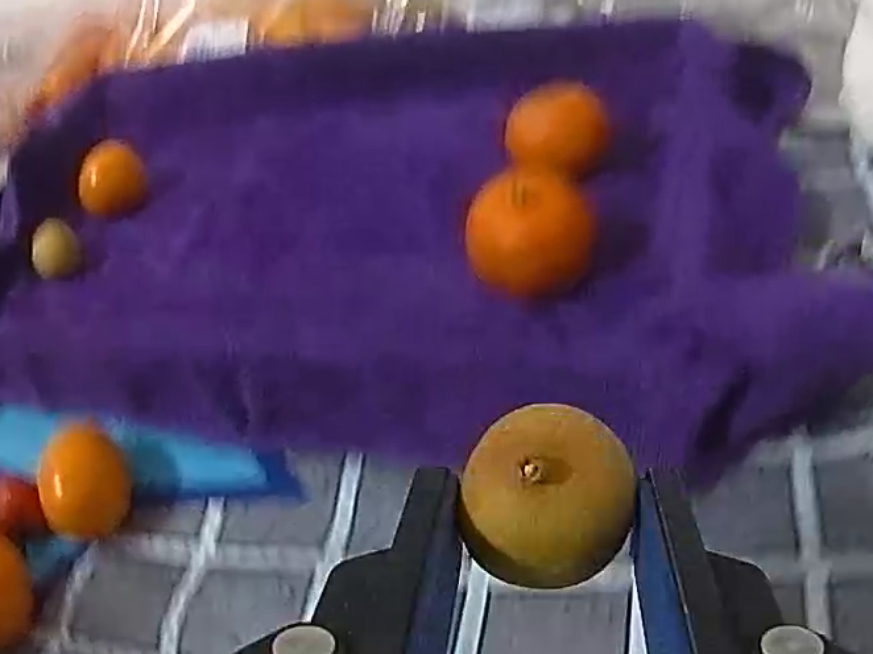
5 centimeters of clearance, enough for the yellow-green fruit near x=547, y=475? Yep
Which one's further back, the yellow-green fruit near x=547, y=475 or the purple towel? The purple towel
